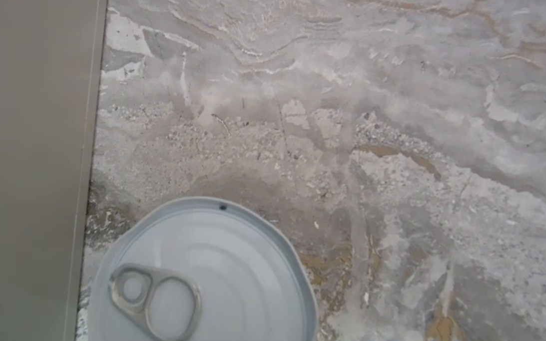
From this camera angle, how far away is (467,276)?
0.549 ft

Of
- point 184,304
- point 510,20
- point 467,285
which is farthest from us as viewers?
point 510,20

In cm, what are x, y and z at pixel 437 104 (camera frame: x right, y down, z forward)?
(7.6, -2.9, 18.5)

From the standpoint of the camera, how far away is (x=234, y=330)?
0.103 meters

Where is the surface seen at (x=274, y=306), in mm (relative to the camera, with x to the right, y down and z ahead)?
(0, 40, 105)

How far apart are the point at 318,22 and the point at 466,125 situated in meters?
0.086

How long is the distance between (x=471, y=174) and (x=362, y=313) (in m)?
0.078

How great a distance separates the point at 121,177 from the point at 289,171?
9.1 cm

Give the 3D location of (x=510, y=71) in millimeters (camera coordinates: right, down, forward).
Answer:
(107, -42, 189)

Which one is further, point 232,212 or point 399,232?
point 399,232

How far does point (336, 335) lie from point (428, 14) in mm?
156

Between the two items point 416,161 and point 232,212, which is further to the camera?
point 416,161

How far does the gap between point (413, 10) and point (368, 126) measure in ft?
0.203

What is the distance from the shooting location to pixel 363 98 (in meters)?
0.185

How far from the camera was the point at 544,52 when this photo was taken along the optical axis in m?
0.191

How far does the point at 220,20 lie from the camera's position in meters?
0.195

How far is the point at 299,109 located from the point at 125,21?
0.117m

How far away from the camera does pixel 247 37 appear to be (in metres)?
0.193

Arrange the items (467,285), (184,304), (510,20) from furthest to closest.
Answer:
(510,20)
(467,285)
(184,304)

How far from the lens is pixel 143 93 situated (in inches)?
7.29

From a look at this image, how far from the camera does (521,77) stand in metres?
0.188

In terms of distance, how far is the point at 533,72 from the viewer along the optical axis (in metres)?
0.189

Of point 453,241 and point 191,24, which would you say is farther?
point 191,24
